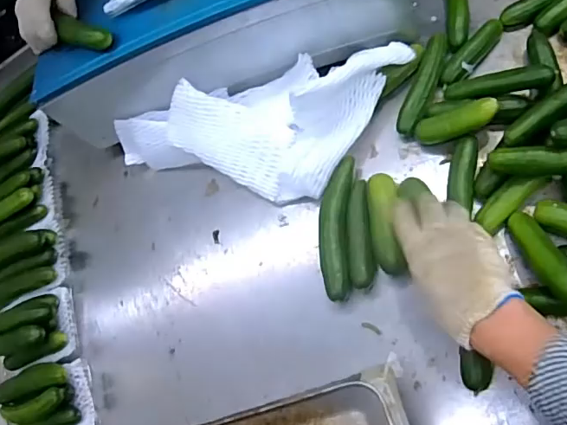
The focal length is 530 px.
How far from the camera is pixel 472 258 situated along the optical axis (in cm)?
44.8

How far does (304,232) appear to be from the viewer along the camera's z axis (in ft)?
2.06

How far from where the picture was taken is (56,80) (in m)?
0.64

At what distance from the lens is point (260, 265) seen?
2.064 ft

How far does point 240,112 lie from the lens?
0.64 m

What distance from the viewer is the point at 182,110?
2.104 feet

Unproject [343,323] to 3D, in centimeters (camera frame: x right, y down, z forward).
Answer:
(6.5, 12.1, 57.1)

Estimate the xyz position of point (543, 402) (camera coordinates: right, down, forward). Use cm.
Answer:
(19.6, 14.7, 35.3)

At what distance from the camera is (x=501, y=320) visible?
0.41 metres

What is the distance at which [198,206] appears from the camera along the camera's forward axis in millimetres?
694

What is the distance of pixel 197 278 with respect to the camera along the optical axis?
2.152ft

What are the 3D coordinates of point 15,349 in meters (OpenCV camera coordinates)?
(-0.382, 0.178, 0.655)
